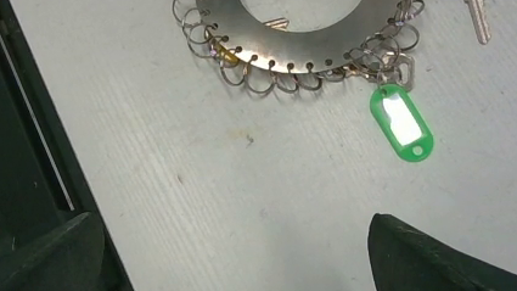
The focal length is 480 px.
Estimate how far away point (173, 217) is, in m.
0.298
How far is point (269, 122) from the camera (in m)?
0.296
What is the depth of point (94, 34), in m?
0.327
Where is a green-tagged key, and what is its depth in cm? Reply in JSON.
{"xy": [395, 112], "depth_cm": 28.2}
